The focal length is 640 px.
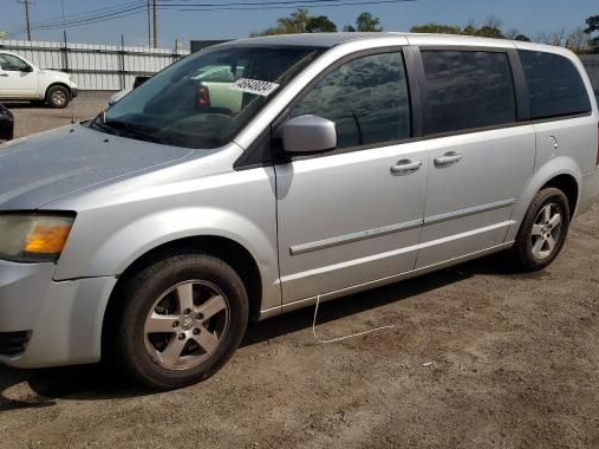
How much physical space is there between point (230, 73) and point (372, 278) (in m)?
1.51

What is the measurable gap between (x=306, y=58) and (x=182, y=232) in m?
1.31

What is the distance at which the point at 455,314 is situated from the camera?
4380 mm

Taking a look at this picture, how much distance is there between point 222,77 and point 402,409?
2.14 metres

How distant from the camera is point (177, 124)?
3574 millimetres

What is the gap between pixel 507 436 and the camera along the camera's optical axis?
2977mm

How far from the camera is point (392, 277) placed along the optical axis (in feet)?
13.5

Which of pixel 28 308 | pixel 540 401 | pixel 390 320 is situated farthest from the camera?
pixel 390 320

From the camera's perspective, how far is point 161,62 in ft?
108

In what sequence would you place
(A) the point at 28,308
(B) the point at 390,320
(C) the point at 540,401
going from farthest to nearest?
(B) the point at 390,320 > (C) the point at 540,401 > (A) the point at 28,308

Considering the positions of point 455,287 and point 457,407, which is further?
point 455,287

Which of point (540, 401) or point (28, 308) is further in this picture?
point (540, 401)

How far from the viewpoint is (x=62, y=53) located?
29.7 m

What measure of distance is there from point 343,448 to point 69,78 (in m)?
19.0

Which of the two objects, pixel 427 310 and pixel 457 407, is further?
pixel 427 310

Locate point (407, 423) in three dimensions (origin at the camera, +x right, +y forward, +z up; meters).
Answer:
(0.51, 3.04, -0.94)

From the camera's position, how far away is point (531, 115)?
4.77 metres

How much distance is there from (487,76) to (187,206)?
2.54 m

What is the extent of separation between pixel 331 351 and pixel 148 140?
5.21ft

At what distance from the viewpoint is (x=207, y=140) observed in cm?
332

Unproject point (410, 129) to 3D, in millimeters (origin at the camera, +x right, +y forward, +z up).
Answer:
(678, 3967, 580)

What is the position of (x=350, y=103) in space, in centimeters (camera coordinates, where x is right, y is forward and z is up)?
(29, 372, 69)

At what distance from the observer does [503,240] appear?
4844 millimetres
